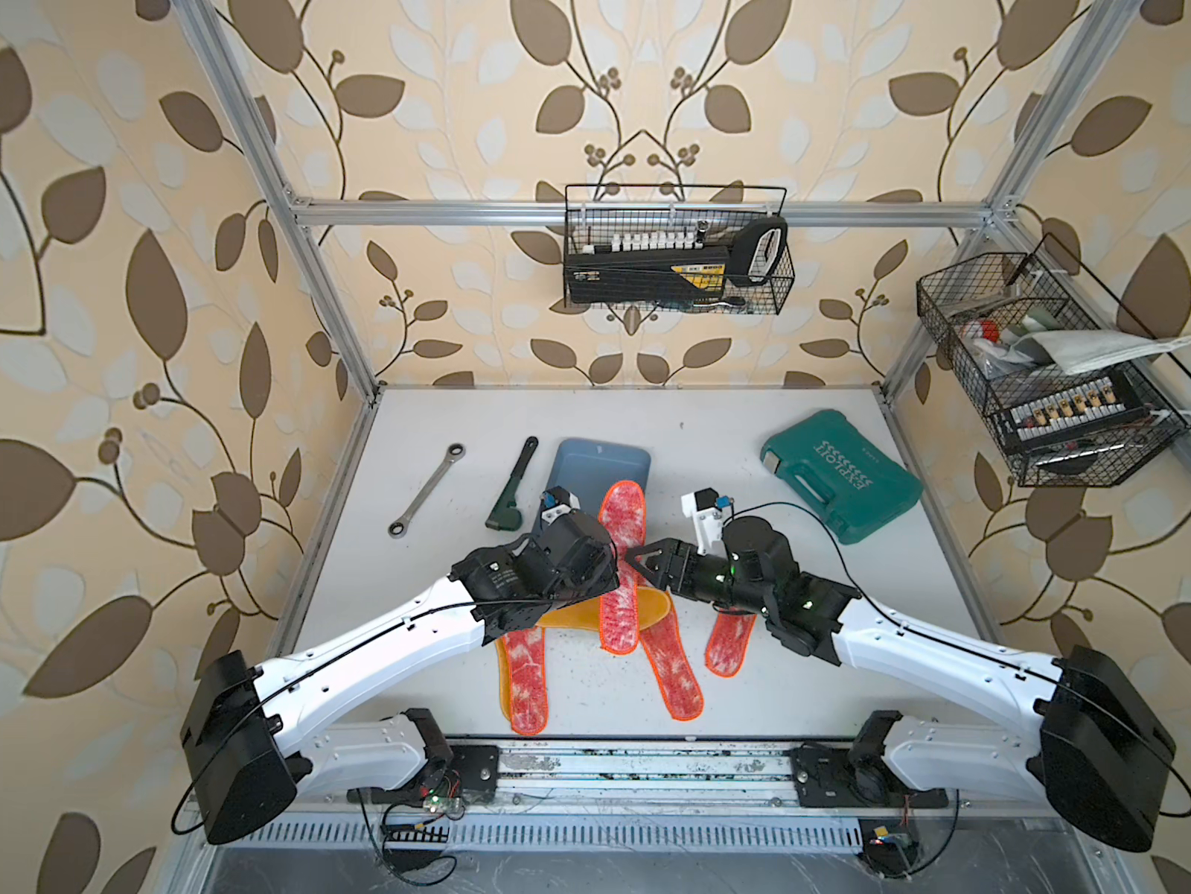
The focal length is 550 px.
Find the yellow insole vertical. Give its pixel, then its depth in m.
(503, 650), 0.856 m
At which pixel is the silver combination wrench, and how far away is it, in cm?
(398, 530), 100.0 cm
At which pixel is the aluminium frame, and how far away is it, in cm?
(359, 375), 120.6 cm
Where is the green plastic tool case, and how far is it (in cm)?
(860, 492), 99.9 cm
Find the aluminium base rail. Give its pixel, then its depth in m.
(555, 795), 0.743 m
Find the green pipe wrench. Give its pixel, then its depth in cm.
(506, 515), 101.1 cm
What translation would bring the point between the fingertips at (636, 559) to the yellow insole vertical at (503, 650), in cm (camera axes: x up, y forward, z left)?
-15.7, 7.7, 20.2
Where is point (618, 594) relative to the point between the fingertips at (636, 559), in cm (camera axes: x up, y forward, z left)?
-4.6, -1.3, 2.7
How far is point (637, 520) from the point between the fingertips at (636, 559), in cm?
5.6
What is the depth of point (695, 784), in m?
0.76
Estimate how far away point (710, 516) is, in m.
0.73
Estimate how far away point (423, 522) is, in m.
1.01
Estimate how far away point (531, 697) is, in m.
0.81
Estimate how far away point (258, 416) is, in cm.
88.7
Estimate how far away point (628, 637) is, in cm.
74.5
